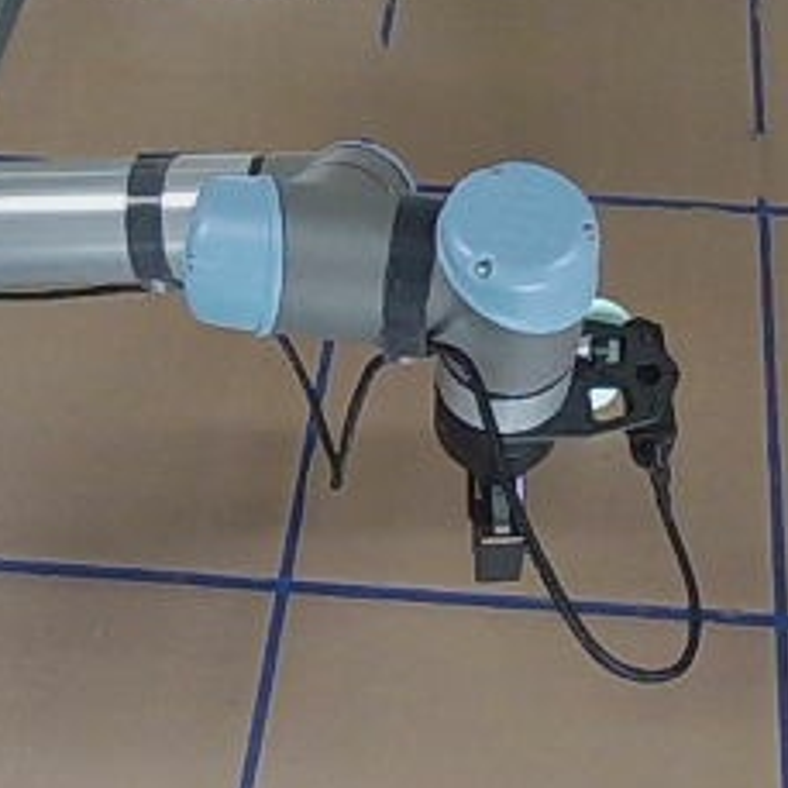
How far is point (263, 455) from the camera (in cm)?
108.6
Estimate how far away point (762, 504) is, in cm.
106.3
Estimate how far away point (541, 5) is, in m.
1.40
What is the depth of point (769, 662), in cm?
98.9
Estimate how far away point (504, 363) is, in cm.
61.6
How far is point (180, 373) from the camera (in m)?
1.13
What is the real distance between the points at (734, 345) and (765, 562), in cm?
20.2
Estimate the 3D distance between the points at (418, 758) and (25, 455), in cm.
42.6
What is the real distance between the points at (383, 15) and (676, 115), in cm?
34.2
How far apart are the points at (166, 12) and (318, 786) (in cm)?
82.8
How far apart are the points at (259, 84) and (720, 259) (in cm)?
51.3
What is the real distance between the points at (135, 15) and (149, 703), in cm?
74.0
